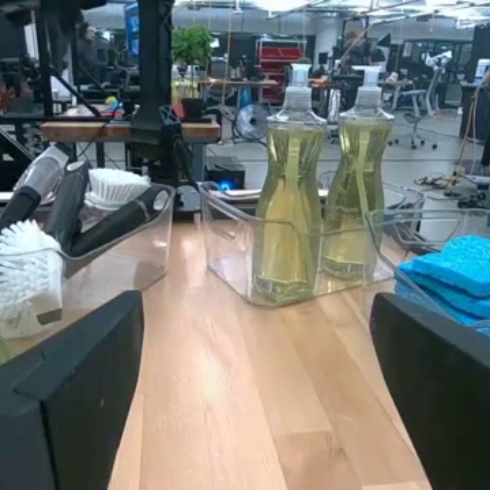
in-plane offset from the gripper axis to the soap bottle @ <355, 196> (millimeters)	right 154, then down 73
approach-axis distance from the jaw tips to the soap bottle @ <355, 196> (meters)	0.414
